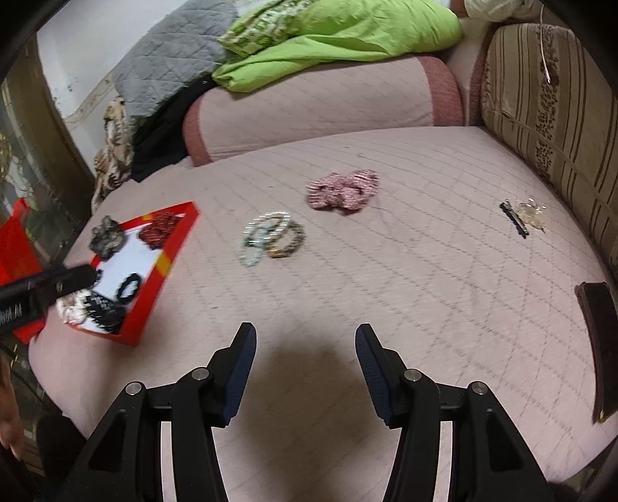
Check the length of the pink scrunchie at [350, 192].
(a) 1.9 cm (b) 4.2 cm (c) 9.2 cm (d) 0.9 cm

(c)

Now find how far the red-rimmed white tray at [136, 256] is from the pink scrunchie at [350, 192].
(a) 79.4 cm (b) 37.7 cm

(b)

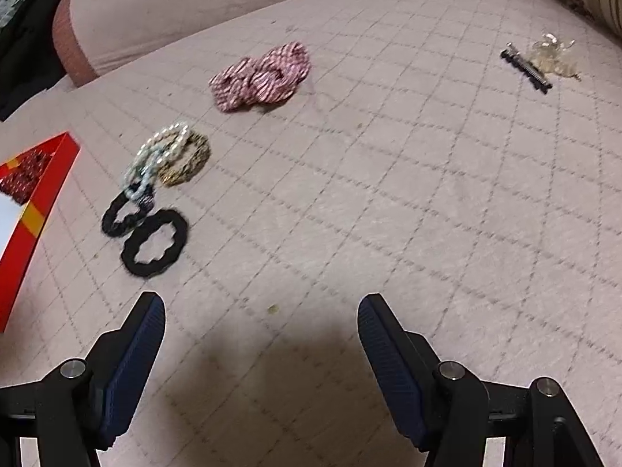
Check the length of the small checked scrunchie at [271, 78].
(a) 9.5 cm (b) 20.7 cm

(a)

